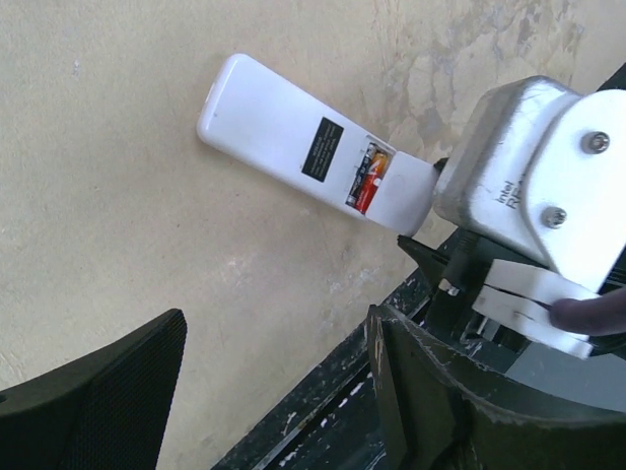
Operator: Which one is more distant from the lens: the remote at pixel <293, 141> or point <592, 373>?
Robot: point <592, 373>
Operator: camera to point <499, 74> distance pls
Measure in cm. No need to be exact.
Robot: I'd estimate 36 centimeters.
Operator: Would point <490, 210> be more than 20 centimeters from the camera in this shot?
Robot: no
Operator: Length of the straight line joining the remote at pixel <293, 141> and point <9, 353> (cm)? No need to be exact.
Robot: Somewhere around 19 centimeters.
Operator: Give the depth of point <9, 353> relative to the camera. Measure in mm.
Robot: Close to 220 millimeters.
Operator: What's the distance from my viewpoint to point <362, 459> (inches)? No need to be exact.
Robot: Its depth is about 13 inches.
